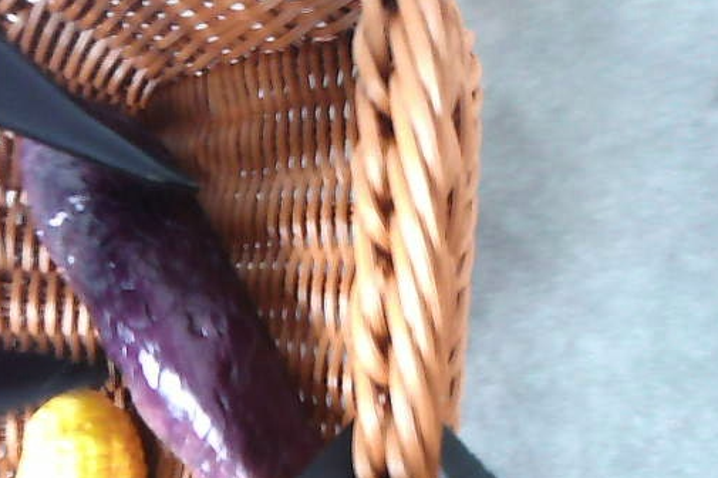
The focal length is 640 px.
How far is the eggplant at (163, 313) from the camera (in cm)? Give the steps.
Actual size ≈ 4.4 cm
Edges: (103, 347), (235, 273)
Size in the image = sqrt((235 - 103)^2 + (347 - 273)^2) = 151 px
Distance = focal length * actual size / size in the image = 640 * 4.4 / 151 = 18.6 cm
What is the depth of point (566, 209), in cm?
22.2
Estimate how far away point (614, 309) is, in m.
0.212
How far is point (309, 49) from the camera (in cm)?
20.2
